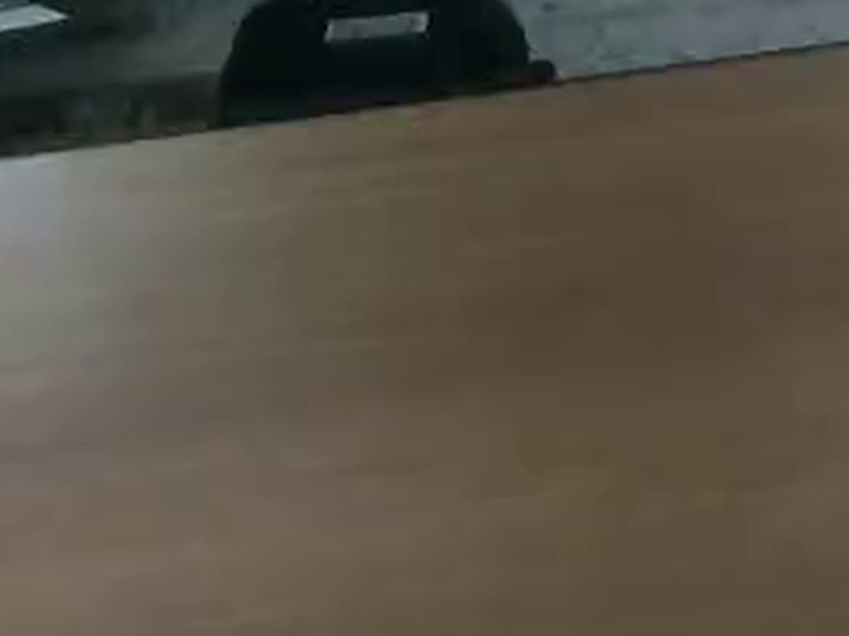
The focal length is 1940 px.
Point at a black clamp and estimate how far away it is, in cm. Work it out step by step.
Pixel: (370, 42)
Edge pixels: (228, 62), (518, 23)
Size in the image = √((518 - 228)² + (62 - 23)²) = 293 px
True size ≈ 12.6 cm
Distance = focal length × true size / size in the image = 1940 × 12.6 / 293 = 83.4 cm
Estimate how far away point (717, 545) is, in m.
0.52
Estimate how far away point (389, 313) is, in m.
0.52
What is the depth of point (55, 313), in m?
0.53
